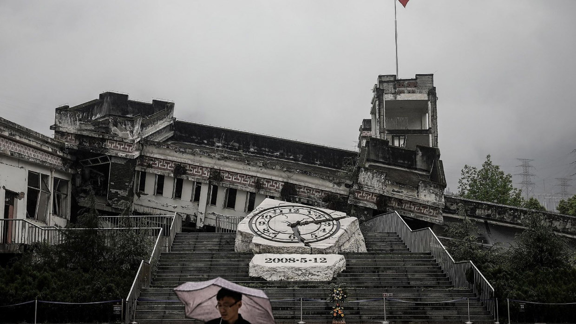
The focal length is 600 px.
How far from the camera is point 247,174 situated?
2978 cm

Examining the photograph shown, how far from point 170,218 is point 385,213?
9.97 m

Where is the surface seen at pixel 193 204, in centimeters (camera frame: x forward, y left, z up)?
(3006, 473, -213)

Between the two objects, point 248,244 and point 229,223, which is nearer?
point 248,244

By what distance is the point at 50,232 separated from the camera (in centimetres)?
2177

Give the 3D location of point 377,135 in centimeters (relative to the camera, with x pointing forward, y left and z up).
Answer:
(4088, -612, 182)

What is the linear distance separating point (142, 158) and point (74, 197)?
3.78 metres

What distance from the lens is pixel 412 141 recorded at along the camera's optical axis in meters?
40.5

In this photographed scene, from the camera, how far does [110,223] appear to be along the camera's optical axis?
979 inches

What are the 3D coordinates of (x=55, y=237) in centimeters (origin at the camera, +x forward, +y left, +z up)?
(2122, 823, -267)

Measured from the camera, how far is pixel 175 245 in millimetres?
23047

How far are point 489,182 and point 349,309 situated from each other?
25.0 meters

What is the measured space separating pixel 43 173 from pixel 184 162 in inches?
264

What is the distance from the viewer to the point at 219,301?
7.04 m

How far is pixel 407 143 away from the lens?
40594mm

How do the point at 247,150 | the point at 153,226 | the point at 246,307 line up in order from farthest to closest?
the point at 247,150 > the point at 153,226 > the point at 246,307

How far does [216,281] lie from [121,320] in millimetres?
10400

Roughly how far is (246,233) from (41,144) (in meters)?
10.4

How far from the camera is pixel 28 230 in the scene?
68.0 ft

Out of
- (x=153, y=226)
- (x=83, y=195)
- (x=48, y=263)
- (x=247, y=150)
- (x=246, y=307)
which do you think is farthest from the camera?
(x=247, y=150)

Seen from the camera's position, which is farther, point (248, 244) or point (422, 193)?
point (422, 193)

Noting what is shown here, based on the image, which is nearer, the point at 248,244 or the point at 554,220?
the point at 248,244

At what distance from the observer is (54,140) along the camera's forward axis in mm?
27203
